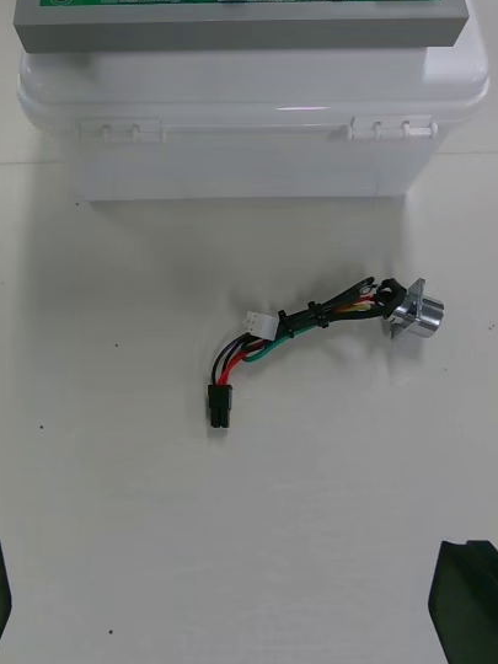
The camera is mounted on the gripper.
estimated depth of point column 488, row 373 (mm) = 326
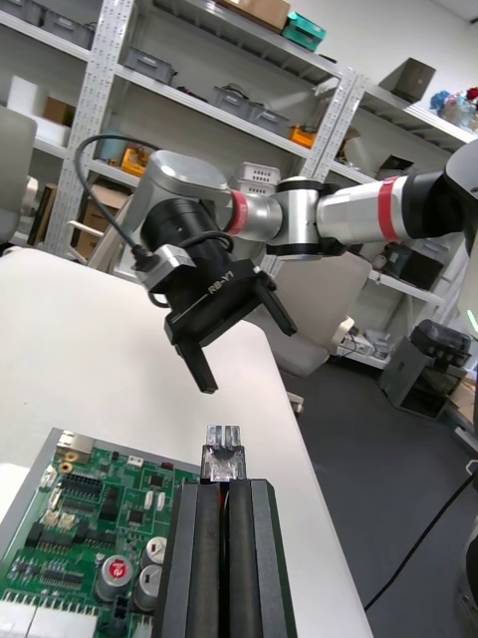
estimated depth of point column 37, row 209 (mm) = 2826
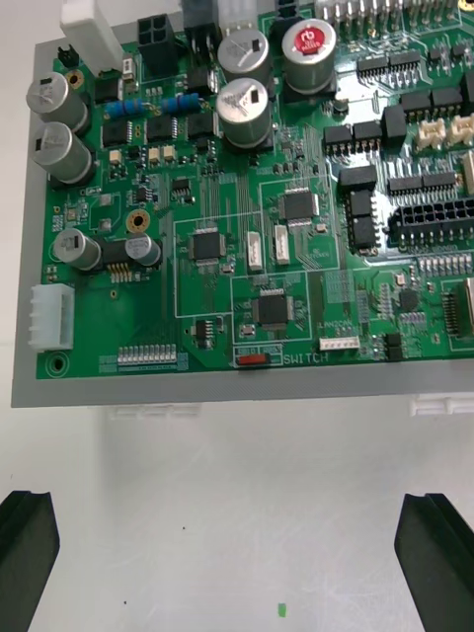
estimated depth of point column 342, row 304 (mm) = 127
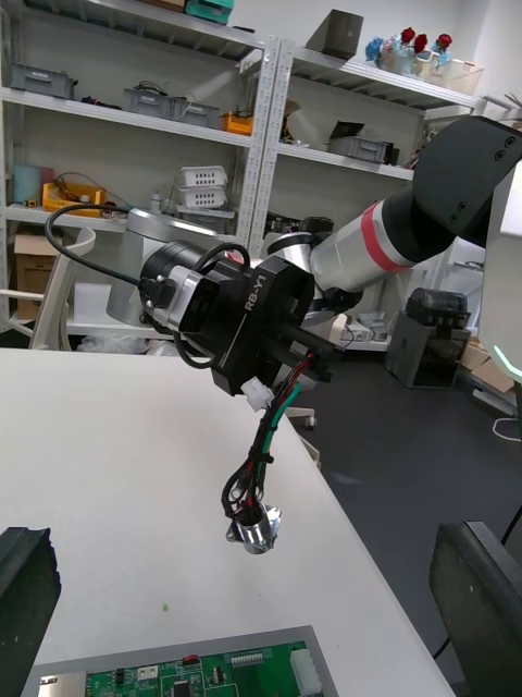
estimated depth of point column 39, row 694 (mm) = 242
